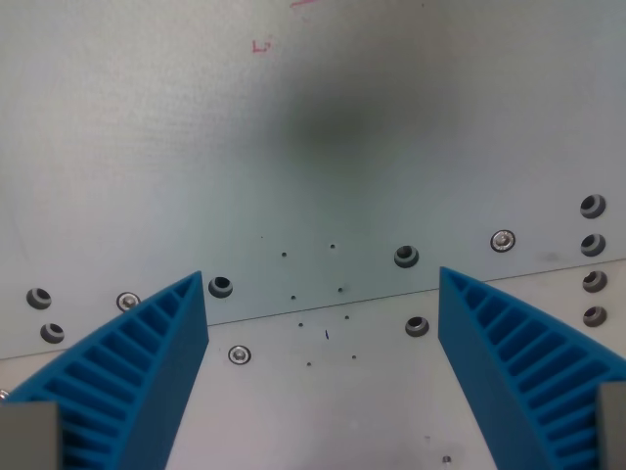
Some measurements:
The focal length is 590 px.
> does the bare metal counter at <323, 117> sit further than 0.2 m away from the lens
Yep
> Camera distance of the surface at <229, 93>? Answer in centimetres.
Roughly 39.5 cm.
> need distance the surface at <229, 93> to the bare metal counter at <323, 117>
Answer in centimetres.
About 6.5 cm, straight-line.
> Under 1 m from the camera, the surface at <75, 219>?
Yep
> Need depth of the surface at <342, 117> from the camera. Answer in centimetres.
Roughly 40.3 cm from the viewpoint.
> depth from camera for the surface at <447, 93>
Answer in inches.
It's 15.7 in away.
